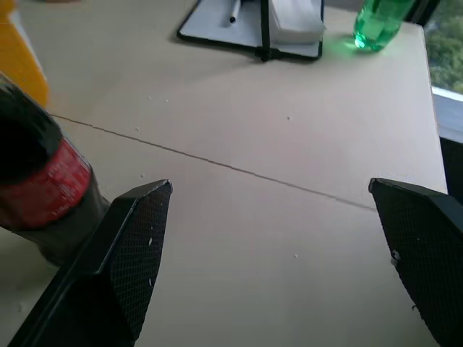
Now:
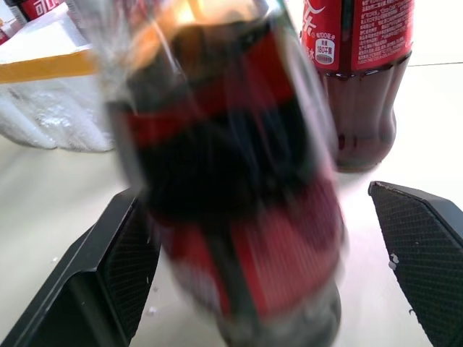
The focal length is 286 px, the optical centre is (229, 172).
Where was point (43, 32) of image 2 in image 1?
out of view
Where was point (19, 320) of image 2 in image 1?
on the gripper
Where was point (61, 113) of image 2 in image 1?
out of view
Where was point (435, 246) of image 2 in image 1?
on the gripper
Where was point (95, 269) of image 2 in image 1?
on the gripper
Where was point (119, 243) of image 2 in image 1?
on the gripper
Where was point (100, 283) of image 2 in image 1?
on the gripper
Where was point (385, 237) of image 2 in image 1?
on the gripper
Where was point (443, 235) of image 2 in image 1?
on the gripper
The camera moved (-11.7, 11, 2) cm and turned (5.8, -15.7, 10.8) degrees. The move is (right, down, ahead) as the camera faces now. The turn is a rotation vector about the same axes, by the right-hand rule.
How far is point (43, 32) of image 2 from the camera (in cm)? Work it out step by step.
In image 1: out of view, so can't triangulate
Depth ≈ 27.4 cm
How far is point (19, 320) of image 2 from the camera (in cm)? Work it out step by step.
In image 1: it moves with the camera, so can't triangulate
Depth ≈ 5.2 cm
